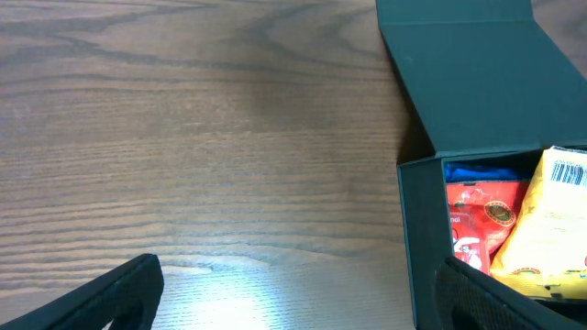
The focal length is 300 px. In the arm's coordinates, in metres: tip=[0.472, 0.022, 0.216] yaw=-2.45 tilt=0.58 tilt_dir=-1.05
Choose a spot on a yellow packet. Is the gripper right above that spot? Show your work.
Yellow packet: pixel (538, 266)
Going straight down, the gripper lands at: (271, 221)
Gap right in the image ~ 0.257 m
Gap up in the image ~ -0.040 m
Image right, in the arm's axes = (cos(yaw), sin(yaw)) = (cos(-2.45), sin(-2.45)) = (-0.770, -0.638)
Image up, in the arm's axes = (-sin(yaw), cos(yaw)) = (0.638, -0.770)
Move = gap right * image right + gap up * image up = 0.257 * (-0.770, -0.638) + (-0.040) * (0.638, -0.770) = (-0.223, -0.133) m
New position = tip + move = (0.472, 0.022) + (-0.223, -0.133) = (0.249, -0.111) m
Length of the move = sqrt((-0.223)**2 + (-0.133)**2) = 0.260 m
Lined up (within 0.02 m)? 0.260 >= 0.02, so no
